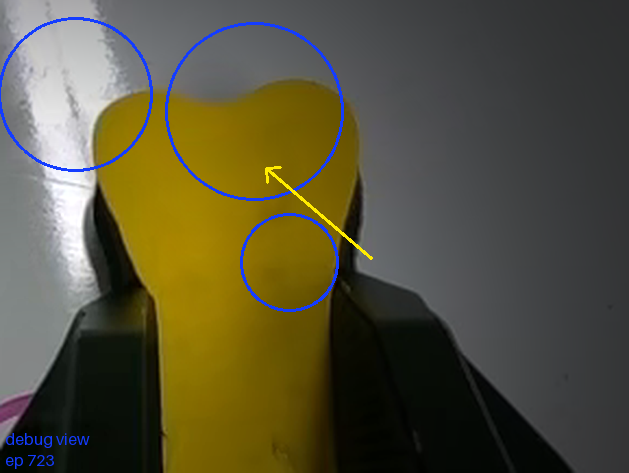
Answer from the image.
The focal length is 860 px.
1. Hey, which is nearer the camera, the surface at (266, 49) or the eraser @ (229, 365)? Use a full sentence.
Comparing the surface at (266, 49) with the eraser @ (229, 365), the nearer to the camera is the eraser @ (229, 365).
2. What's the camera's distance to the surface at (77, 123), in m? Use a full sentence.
The surface at (77, 123) lies at roughly 0.117m from the camera.
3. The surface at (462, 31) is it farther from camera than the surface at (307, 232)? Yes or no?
Yes
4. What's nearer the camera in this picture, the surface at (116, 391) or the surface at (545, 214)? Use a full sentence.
The nearer to the camera, of the surface at (116, 391) and the surface at (545, 214), is the surface at (116, 391).
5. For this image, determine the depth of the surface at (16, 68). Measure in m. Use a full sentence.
The surface at (16, 68) appears at a camera distance of 0.115m.
